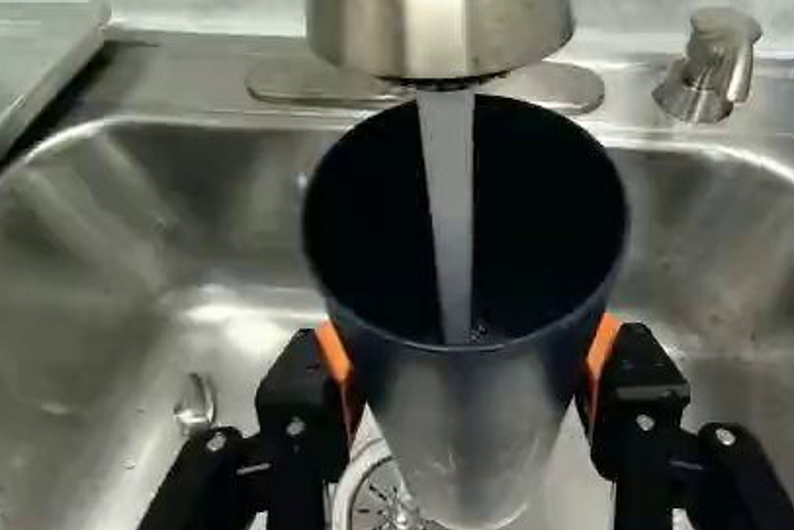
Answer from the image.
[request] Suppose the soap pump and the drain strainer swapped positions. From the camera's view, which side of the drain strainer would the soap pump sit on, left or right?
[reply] Left
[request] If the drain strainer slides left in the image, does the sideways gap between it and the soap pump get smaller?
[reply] No
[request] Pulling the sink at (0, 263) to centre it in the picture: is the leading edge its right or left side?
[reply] Right
